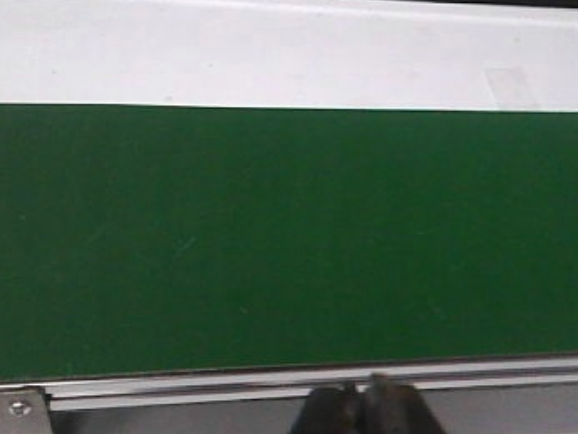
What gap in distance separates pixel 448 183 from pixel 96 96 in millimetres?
234

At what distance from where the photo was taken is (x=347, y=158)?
39.4 cm

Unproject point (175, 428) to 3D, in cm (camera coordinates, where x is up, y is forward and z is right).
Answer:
(-9.4, 36.9, -5.0)

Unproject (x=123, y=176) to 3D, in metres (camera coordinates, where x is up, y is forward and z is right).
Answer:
(0.018, 0.375, -0.073)

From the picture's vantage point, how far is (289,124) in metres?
0.407

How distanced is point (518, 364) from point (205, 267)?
0.135 metres

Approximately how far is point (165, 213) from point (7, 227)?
0.063 meters

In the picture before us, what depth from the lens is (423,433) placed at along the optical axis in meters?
0.099

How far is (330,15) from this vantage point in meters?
0.587

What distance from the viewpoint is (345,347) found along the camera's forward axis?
0.321 meters

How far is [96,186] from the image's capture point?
1.214 ft

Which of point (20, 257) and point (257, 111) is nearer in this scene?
point (20, 257)

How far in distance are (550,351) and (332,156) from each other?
0.138m

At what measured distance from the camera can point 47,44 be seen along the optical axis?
53.7cm

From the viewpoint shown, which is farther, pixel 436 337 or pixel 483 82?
pixel 483 82

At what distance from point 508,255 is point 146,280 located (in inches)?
6.18

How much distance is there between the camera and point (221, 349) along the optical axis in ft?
1.041

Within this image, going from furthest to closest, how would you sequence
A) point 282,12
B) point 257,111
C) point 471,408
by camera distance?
point 282,12 → point 257,111 → point 471,408

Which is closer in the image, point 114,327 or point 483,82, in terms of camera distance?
point 114,327

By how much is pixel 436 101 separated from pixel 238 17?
0.149m

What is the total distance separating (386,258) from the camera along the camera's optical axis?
0.354 metres

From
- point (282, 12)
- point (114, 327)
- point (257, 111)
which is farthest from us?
point (282, 12)

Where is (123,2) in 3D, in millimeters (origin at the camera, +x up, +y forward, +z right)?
(144, 575, -111)
